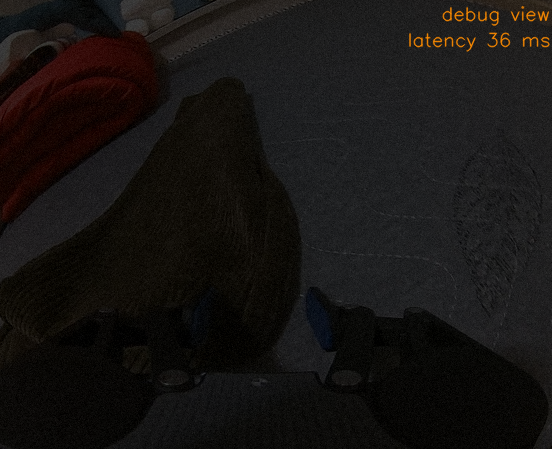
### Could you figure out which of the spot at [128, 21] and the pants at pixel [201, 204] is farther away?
The spot at [128, 21] is deeper.

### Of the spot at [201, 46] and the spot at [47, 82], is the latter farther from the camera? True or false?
false

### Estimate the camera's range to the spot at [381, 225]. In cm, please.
19.6 centimeters or so.

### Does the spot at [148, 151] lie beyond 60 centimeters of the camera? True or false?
false

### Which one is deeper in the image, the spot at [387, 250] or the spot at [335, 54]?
the spot at [335, 54]

